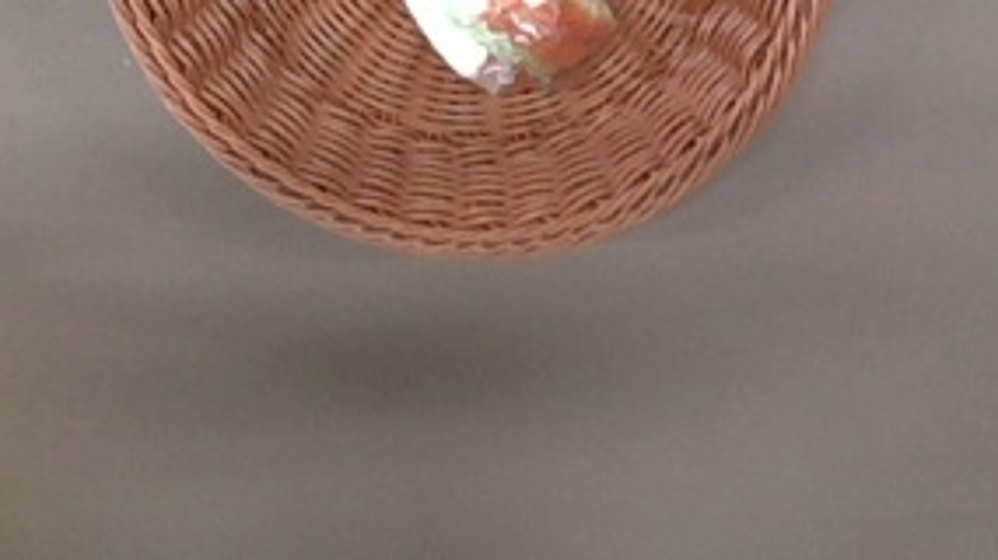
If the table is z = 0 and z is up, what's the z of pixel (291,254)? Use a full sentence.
Measured up from the table, pixel (291,254) is at 0.0cm.
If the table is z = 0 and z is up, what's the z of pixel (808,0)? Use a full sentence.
Relative to the table, the height of pixel (808,0) is 5.4cm.
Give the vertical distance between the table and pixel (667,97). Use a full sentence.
Relative to the table, the height of pixel (667,97) is 2.5cm.
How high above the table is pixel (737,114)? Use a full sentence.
Pixel (737,114) is 5.4cm above the table.
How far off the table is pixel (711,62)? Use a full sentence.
Pixel (711,62) is 2.8cm above the table.
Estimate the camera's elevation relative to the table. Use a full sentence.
The camera is 58.7cm above the table.
